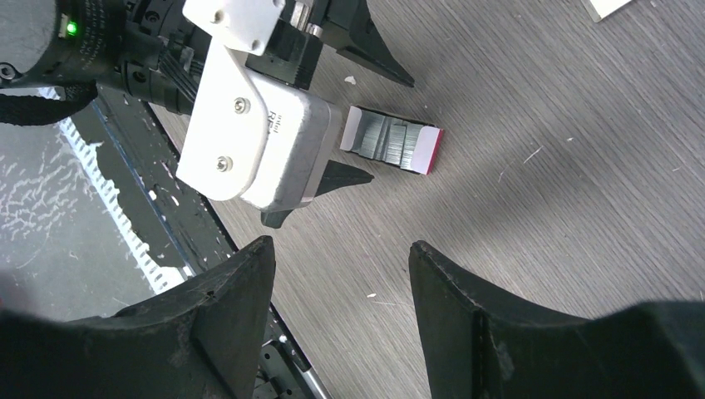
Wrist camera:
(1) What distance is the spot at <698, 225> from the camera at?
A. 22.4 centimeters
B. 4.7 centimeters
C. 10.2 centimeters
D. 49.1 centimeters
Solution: A.
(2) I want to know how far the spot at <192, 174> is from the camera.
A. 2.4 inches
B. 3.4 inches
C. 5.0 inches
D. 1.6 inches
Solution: C.
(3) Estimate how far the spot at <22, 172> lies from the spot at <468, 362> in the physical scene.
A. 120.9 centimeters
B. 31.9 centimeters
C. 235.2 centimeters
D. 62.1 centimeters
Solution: D.
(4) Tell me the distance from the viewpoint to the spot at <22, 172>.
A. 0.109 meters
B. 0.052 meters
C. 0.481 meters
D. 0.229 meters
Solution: C.
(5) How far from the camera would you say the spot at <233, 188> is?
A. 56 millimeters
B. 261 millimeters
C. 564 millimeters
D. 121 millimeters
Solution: D.
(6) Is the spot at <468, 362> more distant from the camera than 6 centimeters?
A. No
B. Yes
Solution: B.
